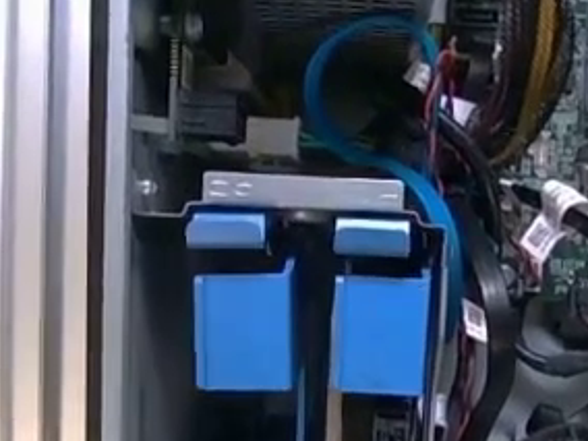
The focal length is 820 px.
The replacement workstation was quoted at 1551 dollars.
[request] How far is pixel (406, 315) from me, looking through this camera?
[reply] 17.8 cm
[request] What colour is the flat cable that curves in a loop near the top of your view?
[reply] Blue
[request] In terms of distance to the camera, which is greater: pixel (183, 367) or pixel (206, 263)?
[reply] Pixel (183, 367)
[request] Pixel (129, 5) and pixel (386, 52): which is further from the camera?
[reply] Pixel (386, 52)
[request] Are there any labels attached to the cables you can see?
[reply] Yes, there are white labels on some of the cables.
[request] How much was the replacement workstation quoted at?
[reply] 1551 dollars
[request] How far into the scene is the spot at pixel (373, 342), counting from the camera?
[reply] 17.9 cm
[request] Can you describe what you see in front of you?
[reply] I see the inside of what looks like a computer case, with blue plastic parts in a dark bracket, a looping cable, bundled wires and part of a green circuit board.
